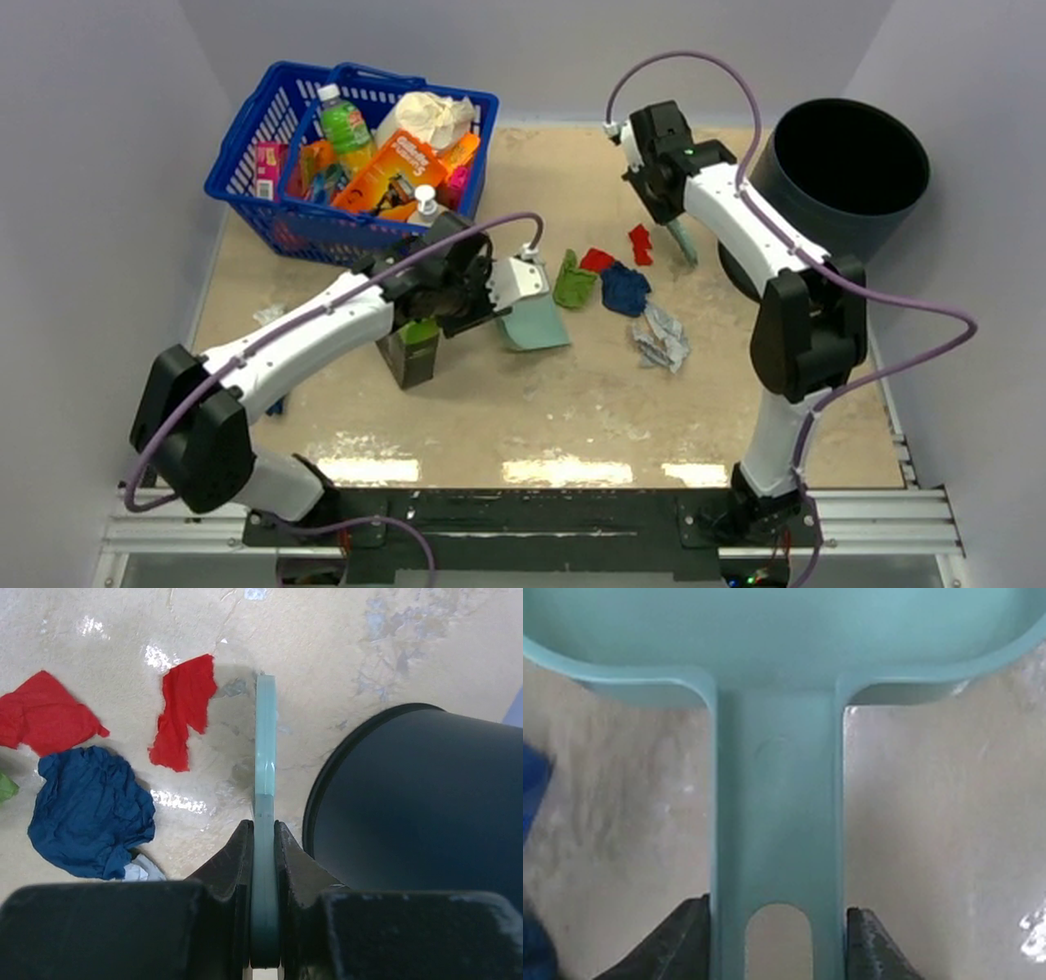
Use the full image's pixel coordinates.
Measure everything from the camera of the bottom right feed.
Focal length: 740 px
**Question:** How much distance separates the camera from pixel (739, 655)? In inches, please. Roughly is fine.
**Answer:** 7in

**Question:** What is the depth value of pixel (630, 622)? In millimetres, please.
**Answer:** 185mm

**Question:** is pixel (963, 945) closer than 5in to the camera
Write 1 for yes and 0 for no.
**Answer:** 0

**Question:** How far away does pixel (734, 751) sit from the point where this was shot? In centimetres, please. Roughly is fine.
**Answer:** 14cm

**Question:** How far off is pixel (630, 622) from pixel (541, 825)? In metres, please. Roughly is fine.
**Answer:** 0.14m

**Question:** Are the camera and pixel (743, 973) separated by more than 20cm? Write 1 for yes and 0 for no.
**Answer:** 0

